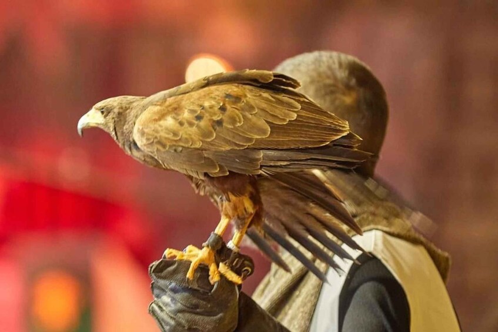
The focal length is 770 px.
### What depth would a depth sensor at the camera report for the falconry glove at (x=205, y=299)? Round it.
Around 114 centimetres.

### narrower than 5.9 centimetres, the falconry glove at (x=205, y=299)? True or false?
False.

